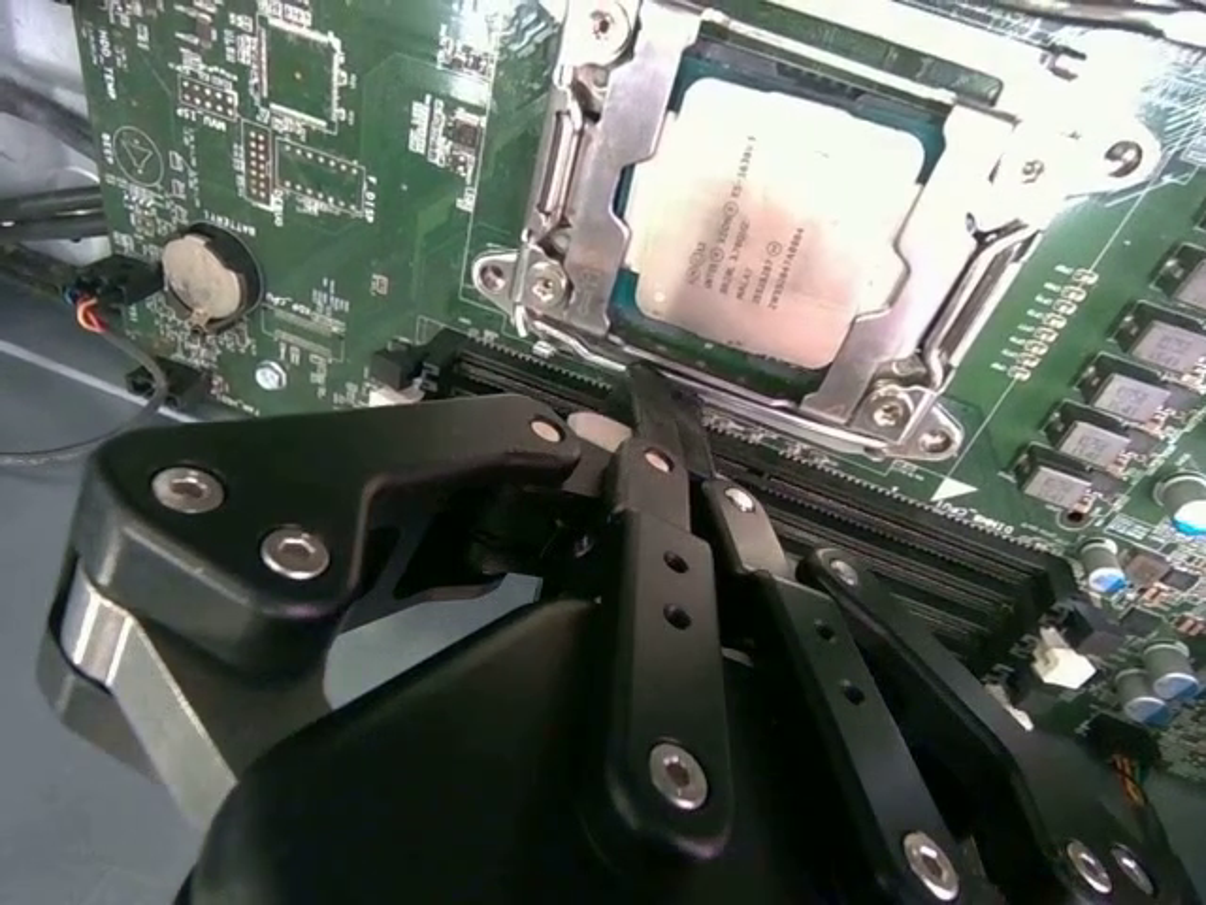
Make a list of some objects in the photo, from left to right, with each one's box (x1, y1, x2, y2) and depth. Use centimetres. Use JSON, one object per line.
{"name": "black cable", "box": [0, 75, 96, 158], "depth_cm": 18.0}
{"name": "black cable", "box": [0, 330, 170, 468], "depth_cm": 17.1}
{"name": "black cable", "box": [0, 211, 107, 245], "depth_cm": 18.9}
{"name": "black cable", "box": [0, 185, 104, 222], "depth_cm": 18.6}
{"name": "green motherboard", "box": [75, 0, 1206, 675], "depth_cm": 14.8}
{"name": "black memory slot", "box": [439, 343, 1078, 673], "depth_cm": 16.0}
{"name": "metal CPU socket bracket", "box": [471, 0, 1161, 460], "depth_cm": 11.3}
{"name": "silver cylindrical capacitor", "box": [1078, 539, 1129, 594], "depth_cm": 14.6}
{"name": "silver cylindrical capacitor", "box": [1116, 669, 1168, 726], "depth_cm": 15.9}
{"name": "silver cylindrical capacitor", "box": [1144, 641, 1200, 699], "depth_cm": 15.3}
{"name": "silver cylindrical capacitor", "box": [1153, 473, 1206, 537], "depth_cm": 13.4}

